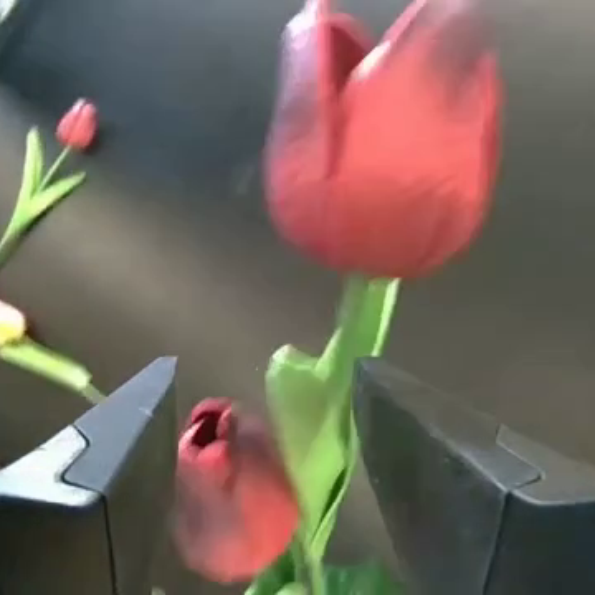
Q: Straight-line distance, gripper fingertips to the tulip located at (384, 134)? Round it. Answer in a sentence.
A: The distance separating the tulip located at (384, 134) from the fingertips is 5 cm.
